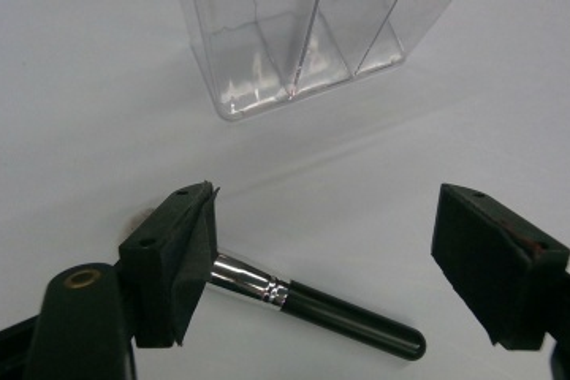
Checking the black handle at (x=314, y=306) against the organizer at (x=279, y=49), the farther from the camera turns out to be the black handle.
The black handle at (x=314, y=306) is approximately 1.4 centimeters in width.
The span of the black handle at (x=314, y=306) along its longest direction is 7.6 centimeters.
